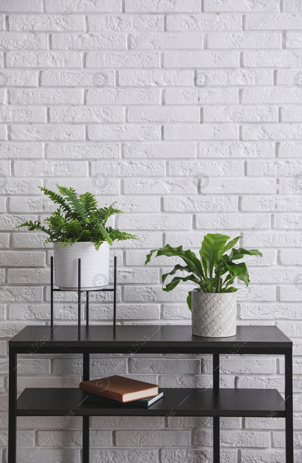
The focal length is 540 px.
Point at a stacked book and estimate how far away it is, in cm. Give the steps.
Pixel: (120, 391)
Edge pixels: (79, 388), (163, 395)
Size in the image = √((163 - 79)² + (395 - 388)²) = 84 px
Actual size ≈ 23.7 cm
Depth = focal length × actual size / size in the image = 540 × 23.7 / 84 = 152.4 cm
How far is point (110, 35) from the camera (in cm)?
174.4
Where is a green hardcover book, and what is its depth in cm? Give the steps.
Pixel: (117, 403)
Edge pixels: (84, 399), (160, 398)
Size in the image = √((160 - 84)² + (399 - 398)²) = 76 px
Actual size ≈ 21.7 cm
Depth = focal length × actual size / size in the image = 540 × 21.7 / 76 = 154.2 cm
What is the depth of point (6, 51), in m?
1.744
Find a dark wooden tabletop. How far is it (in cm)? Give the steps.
Pixel: (148, 339)
Edge pixels: (13, 339), (291, 341)
Size in the image = √((291 - 13)² + (341 - 339)²) = 278 px
Actual size ≈ 78.5 cm
Depth = focal length × actual size / size in the image = 540 × 78.5 / 278 = 152.5 cm
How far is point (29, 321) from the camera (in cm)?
174.7
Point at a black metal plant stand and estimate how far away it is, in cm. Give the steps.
Pixel: (79, 297)
Edge pixels: (50, 294), (115, 302)
Size in the image = √((115 - 50)² + (302 - 294)²) = 65 px
Actual size ≈ 19.0 cm
Depth = focal length × actual size / size in the image = 540 × 19.0 / 65 = 157.8 cm
